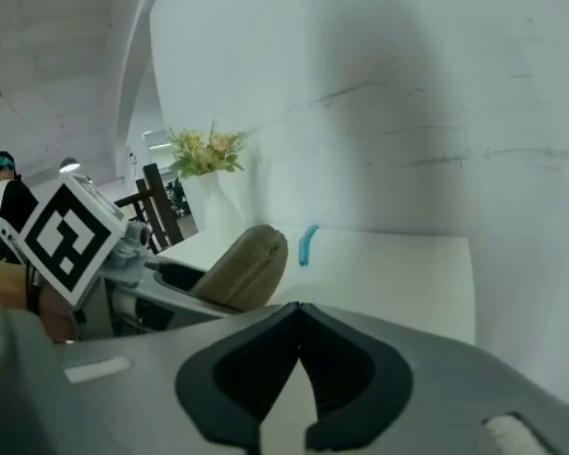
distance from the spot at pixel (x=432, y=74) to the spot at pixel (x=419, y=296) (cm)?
Close to 32.4cm.
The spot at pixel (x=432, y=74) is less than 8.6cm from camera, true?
No
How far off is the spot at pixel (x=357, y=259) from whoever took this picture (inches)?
Looks like 12.2in.
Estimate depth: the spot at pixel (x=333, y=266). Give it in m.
0.317m from the camera.
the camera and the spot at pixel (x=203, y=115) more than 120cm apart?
No
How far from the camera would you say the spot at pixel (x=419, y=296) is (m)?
The spot at pixel (x=419, y=296) sits about 0.204m away.
